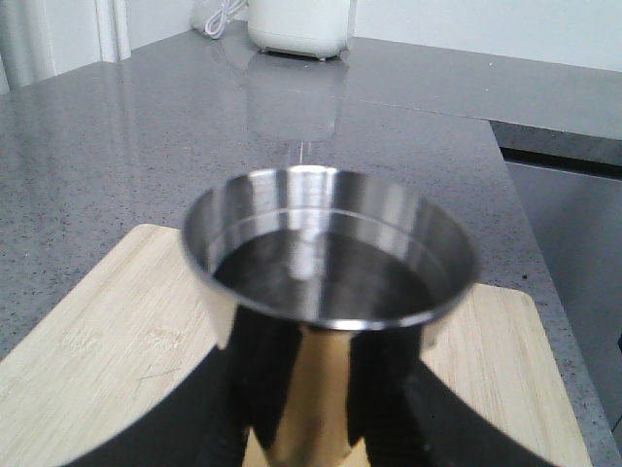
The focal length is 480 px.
The actual distance between the grey counter @ (116, 147) and the white appliance @ (298, 27) is close to 53.0 centimetres.
Looking at the spot at (574, 372) and the grey counter @ (116, 147), the one further back is the grey counter @ (116, 147).
The distance from the camera to the spot at (119, 21) exceeds that to the spot at (263, 332) by 73.1 centimetres.
The spot at (119, 21) and the spot at (296, 32) are 31.6 centimetres apart.
The camera sees the white appliance @ (298, 27) at a depth of 91.4 centimetres.
Depth comparison of the spot at (356, 285) and the spot at (296, 32): the farther is the spot at (296, 32).
